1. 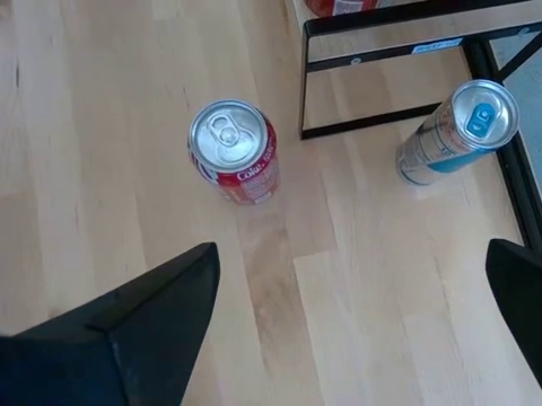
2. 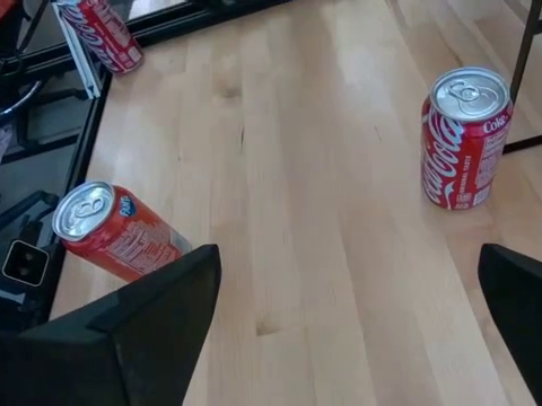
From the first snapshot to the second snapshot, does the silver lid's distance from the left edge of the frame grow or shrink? Grow
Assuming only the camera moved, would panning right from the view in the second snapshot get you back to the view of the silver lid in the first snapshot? Yes
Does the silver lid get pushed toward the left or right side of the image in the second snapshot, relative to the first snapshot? Right
